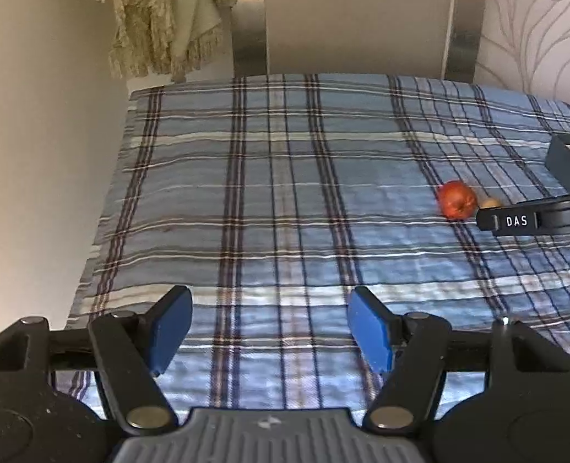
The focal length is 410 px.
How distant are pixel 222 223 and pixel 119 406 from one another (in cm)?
27.6

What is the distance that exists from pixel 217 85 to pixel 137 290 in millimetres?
291

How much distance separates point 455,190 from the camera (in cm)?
33.1

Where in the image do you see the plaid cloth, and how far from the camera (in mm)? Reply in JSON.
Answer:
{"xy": [272, 194], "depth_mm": 364}

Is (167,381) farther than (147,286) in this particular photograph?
No

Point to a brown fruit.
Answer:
[490,202]

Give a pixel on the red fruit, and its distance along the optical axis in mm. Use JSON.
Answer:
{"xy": [457, 200], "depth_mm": 329}

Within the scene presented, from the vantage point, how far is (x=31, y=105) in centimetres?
33.9

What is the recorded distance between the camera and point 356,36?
564 mm

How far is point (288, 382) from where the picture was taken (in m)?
0.226

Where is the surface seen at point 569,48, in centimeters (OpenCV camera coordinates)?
(55.4, -33.6, 59.3)

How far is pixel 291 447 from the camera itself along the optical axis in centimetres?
5.8

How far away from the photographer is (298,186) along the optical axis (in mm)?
373

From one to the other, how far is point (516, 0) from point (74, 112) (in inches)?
27.86

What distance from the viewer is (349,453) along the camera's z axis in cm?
5.6

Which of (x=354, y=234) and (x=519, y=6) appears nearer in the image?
(x=354, y=234)

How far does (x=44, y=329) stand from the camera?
82 mm

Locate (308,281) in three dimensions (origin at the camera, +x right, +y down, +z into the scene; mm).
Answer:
(17, 35, 291)

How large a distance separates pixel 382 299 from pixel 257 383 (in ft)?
0.351

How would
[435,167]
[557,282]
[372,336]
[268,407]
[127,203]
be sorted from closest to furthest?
[372,336] → [268,407] → [557,282] → [127,203] → [435,167]
